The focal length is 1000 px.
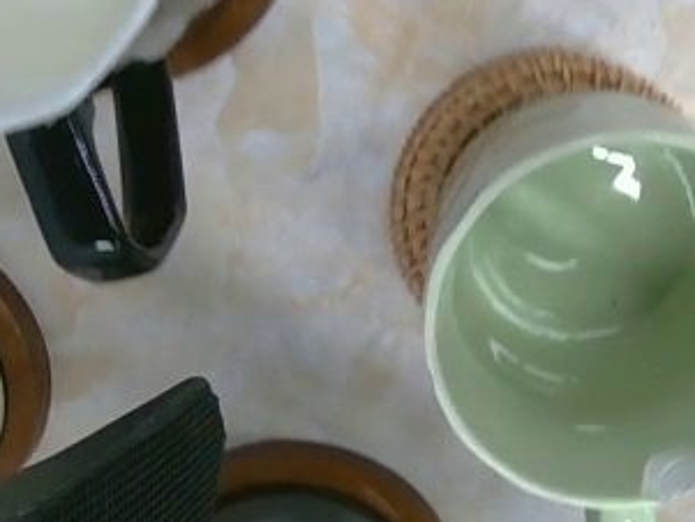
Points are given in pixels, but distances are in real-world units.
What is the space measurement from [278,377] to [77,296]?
0.217 feet

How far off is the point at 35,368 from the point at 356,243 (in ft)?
0.351

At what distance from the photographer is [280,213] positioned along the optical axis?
0.310m

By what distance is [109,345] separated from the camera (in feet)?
1.081

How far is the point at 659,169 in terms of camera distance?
0.282 meters

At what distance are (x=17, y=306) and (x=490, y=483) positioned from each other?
15.9 cm

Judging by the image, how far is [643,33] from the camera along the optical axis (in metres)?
0.280

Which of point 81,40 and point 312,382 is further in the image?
point 312,382

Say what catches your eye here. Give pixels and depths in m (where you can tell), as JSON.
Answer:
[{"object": "woven coaster", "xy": [451, 139]}, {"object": "pale green cup", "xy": [624, 310], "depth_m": 0.294}]

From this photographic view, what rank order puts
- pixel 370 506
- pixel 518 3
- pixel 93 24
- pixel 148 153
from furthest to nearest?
pixel 370 506, pixel 518 3, pixel 148 153, pixel 93 24

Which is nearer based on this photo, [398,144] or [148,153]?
[148,153]

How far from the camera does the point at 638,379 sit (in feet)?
0.882

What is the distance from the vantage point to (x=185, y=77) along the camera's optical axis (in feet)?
0.985

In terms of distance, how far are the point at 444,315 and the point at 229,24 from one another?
114mm

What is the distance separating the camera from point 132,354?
0.329m

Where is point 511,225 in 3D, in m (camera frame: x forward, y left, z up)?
(0.294, -0.049, 0.011)

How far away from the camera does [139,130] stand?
0.797ft

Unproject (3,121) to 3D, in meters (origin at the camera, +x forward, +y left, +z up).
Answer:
(0.183, 0.058, 0.024)
